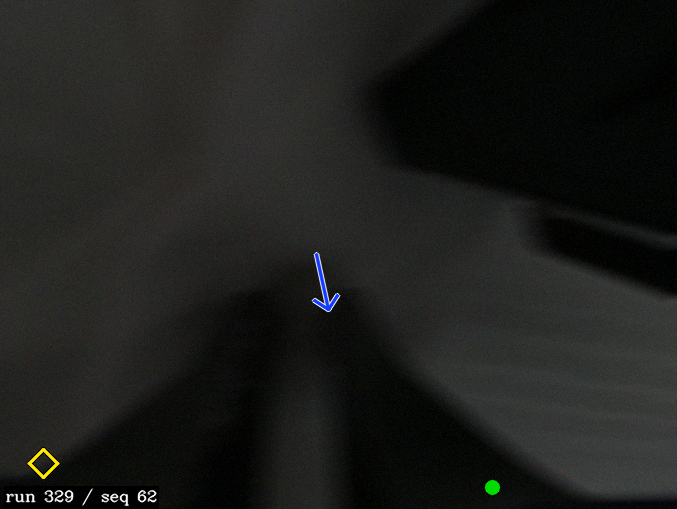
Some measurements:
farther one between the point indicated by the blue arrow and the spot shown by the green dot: the point indicated by the blue arrow
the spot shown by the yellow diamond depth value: 145 mm
